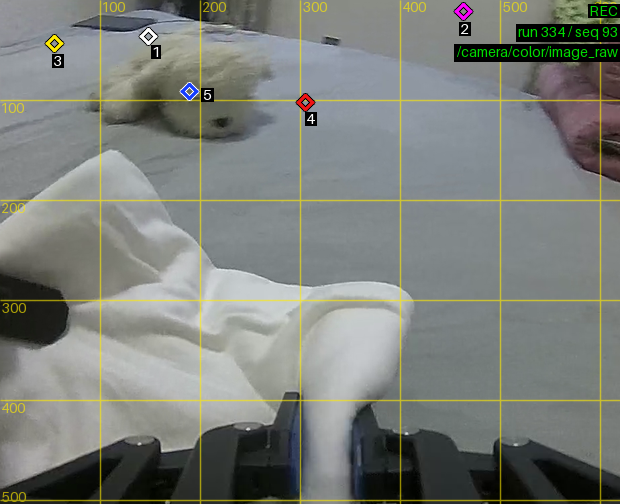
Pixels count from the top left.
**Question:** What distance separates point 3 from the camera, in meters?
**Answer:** 1.138 m

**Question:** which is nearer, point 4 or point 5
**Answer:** point 5

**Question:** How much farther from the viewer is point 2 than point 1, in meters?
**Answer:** 0.875 m

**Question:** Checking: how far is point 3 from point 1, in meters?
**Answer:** 0.283 m

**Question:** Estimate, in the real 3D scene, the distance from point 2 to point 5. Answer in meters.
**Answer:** 2.104 m

